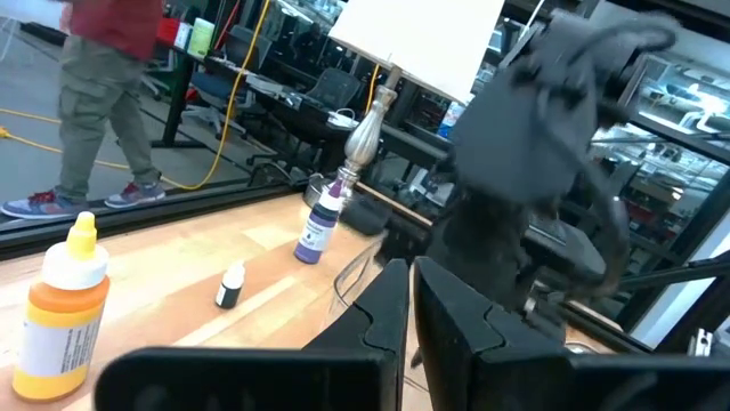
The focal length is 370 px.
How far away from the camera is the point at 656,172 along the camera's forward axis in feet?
10.57

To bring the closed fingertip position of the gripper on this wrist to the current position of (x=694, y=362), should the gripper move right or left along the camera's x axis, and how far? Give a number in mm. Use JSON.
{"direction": "right", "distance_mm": 20}

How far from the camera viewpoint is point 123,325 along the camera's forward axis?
290 mm

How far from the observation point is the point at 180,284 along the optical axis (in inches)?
14.15

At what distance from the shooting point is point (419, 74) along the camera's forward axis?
578 millimetres

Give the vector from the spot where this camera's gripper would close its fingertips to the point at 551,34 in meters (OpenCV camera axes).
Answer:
(0.098, -0.122, 0.106)

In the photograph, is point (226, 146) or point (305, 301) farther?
point (226, 146)

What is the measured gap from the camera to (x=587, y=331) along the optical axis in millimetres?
699

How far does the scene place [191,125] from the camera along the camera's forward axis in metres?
3.56

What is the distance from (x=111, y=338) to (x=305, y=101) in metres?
2.29

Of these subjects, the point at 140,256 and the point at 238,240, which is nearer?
the point at 140,256

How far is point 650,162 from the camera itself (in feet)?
10.59

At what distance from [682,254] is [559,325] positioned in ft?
12.63

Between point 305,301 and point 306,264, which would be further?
point 306,264

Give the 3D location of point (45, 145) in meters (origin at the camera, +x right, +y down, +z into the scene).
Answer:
(-2.012, -0.399, 2.271)

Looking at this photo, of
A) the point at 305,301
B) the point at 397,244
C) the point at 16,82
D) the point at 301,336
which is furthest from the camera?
the point at 16,82

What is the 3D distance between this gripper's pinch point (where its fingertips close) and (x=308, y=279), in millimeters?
372

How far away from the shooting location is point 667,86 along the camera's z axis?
3.22m

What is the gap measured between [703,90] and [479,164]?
4.15 metres

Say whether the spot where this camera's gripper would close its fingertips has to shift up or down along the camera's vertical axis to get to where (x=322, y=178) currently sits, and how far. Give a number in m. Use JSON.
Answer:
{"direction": "up", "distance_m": 0.083}

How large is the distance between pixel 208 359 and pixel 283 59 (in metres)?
3.86

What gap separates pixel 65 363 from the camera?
0.21 metres

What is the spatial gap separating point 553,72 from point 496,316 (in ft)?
0.58

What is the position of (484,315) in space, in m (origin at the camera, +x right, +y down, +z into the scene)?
(0.022, 0.020, 0.069)

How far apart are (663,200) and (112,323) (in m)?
4.06

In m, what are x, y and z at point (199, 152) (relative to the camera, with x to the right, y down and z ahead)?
(-1.512, -0.511, 3.280)

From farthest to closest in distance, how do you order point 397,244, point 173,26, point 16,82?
point 16,82 → point 173,26 → point 397,244
